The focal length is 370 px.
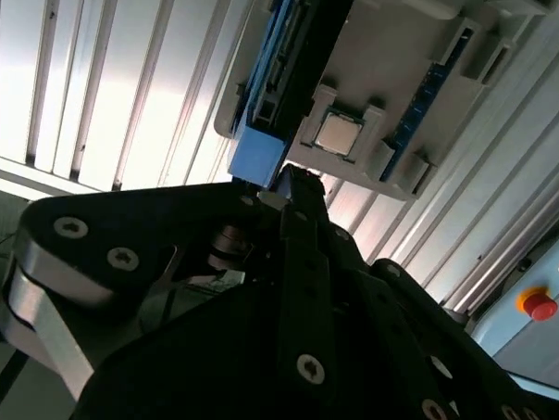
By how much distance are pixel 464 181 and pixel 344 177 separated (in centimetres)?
12.6

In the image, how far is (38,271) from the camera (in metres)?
0.07

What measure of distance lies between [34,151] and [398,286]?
35.5cm

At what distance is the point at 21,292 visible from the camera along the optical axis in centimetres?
7.3

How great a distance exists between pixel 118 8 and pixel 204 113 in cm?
10.3

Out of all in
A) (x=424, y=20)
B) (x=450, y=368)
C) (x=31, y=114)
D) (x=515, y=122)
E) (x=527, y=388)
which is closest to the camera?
(x=450, y=368)

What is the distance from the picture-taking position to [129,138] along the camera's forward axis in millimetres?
335

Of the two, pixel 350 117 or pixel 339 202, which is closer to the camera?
pixel 350 117

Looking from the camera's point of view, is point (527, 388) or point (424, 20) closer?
point (424, 20)

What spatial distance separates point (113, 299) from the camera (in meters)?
0.07

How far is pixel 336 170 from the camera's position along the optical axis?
1.155ft

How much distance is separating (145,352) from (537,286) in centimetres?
45.2

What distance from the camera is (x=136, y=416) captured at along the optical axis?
0.05m

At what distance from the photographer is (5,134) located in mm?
325

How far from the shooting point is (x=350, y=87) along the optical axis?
0.32 metres

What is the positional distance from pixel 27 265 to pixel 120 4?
11.18 inches

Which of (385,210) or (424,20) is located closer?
(424,20)

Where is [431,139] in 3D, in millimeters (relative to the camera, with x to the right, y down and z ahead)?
(142, -66, 344)

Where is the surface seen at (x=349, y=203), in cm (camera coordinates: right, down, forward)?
(7.2, -0.7, 38.0)

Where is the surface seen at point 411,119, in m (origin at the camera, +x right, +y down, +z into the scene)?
(0.113, -0.078, 0.316)

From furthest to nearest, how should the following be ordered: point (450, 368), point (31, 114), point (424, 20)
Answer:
point (31, 114) → point (424, 20) → point (450, 368)

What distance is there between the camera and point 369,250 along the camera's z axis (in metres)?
0.41

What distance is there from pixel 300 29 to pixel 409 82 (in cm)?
19.1
